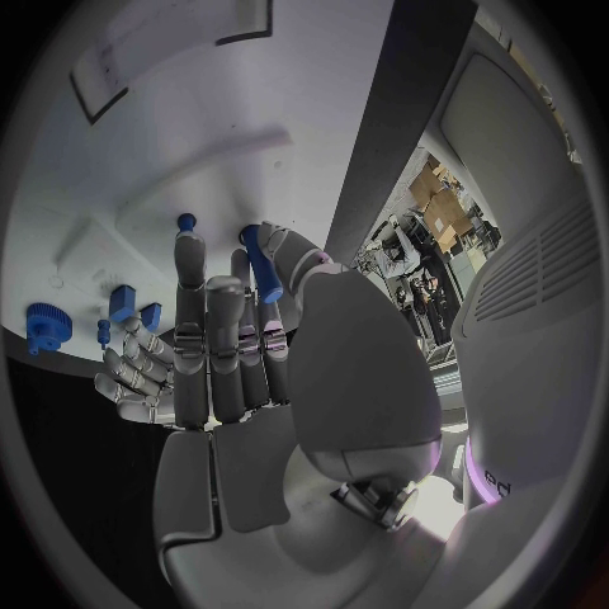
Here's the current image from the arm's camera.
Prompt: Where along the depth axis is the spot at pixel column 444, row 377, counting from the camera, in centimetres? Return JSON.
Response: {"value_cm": 236.0}

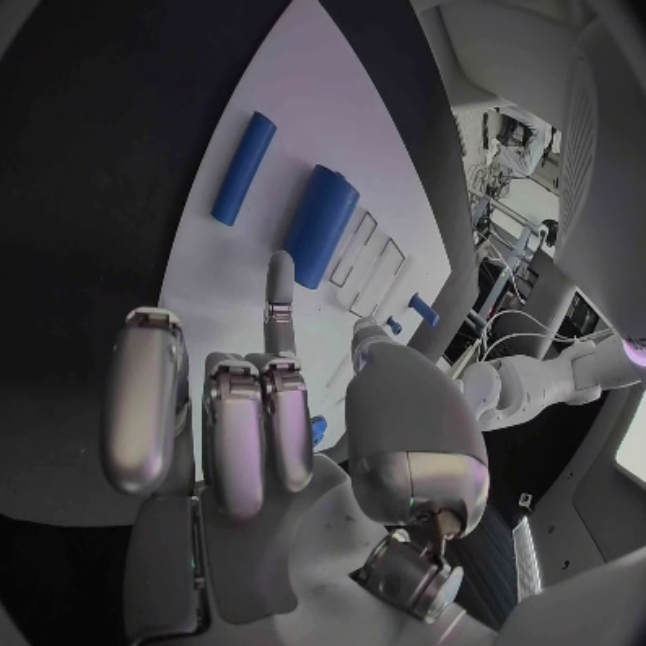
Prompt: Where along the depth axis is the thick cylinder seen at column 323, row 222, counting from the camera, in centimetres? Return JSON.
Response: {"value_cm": 12.4}

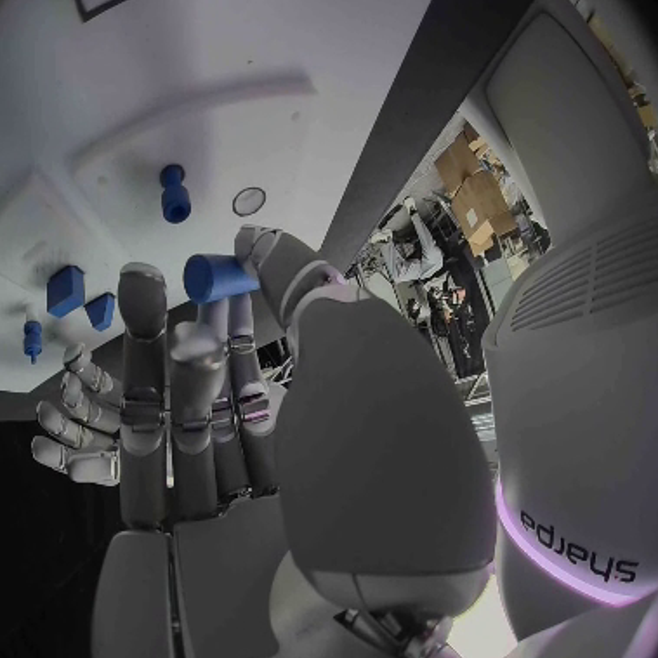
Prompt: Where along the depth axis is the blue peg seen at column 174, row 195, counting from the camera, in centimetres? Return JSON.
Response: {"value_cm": 7.9}

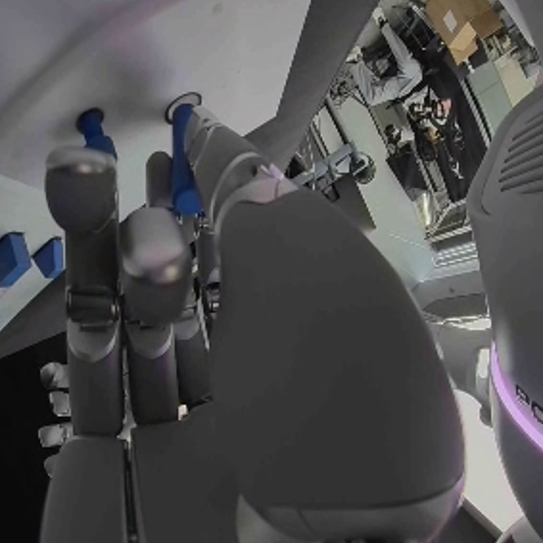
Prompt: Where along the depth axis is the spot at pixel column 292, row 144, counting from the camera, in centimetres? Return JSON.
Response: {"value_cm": 38.7}

